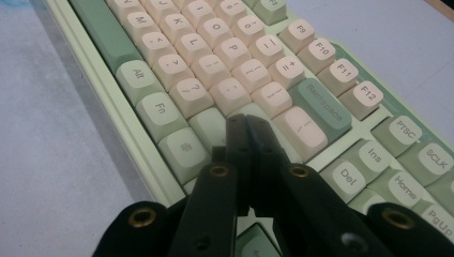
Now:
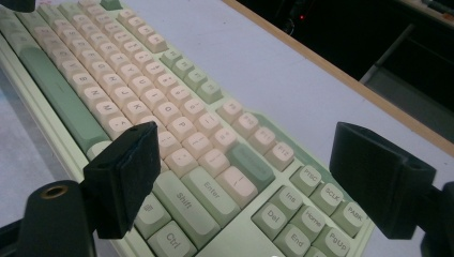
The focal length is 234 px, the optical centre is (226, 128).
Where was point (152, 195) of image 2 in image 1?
[192, 132]
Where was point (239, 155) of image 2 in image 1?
[306, 93]
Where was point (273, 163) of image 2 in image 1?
[350, 108]
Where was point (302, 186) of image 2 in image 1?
[390, 143]
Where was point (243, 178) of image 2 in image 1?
[310, 123]
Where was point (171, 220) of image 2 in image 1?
hidden
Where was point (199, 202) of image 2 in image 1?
hidden
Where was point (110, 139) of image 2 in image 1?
[144, 60]
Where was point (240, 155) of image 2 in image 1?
[308, 93]
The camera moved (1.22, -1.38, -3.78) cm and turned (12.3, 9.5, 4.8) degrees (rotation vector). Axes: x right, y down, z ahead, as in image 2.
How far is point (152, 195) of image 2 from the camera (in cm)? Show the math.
Same point in image 1: (192, 132)
Lens distortion: small
Corrected for the turn = (192, 132) rotated by (-12.3, -9.5, -4.8) degrees = (152, 189)
Shift in y = 189 - 195 = -6 px, too small to triangulate
Depth by eye ≈ 14.0 cm
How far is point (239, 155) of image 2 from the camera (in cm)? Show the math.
Same point in image 1: (306, 93)
Lens distortion: small
Corrected for the turn = (306, 93) rotated by (-12.3, -9.5, -4.8) degrees = (263, 139)
Shift in x = 263 - 239 = 24 px
Pixels from centre = 263 - 226 = 37 px
Depth = (focal length · move right - pixels from centre · move ahead) / shift = (234 · 1.22 - 37 · (-3.78)) / 24 = (285.48 - (-139.86)) / 24 = 425.34 / 24 = 17.7 cm
